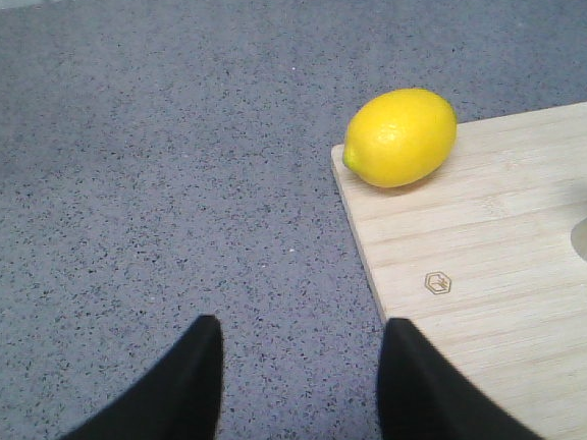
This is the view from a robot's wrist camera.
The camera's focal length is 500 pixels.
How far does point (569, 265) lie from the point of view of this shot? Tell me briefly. The distance from the camera to point (569, 265) is 330 mm.
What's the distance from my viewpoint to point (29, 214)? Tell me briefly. The camera is separated from point (29, 214) by 405 mm.
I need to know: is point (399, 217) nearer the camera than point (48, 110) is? yes
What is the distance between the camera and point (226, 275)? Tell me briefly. Point (226, 275) has a depth from the camera of 361 mm.
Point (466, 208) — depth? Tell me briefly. Measured from the camera, point (466, 208) is 361 mm away.
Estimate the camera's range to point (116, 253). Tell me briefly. Measured from the camera, point (116, 253) is 378 mm away.
